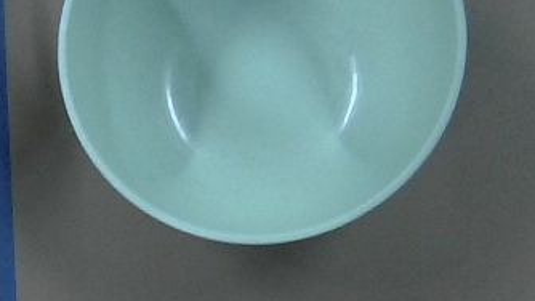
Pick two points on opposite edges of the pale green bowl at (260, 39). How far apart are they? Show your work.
Actual size ≈ 14.0 cm
Edges: (56, 44), (466, 44)
Apparent size = 466 − 56 = 410 px
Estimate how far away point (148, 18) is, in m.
0.287
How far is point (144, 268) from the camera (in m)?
0.323
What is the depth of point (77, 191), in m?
0.323
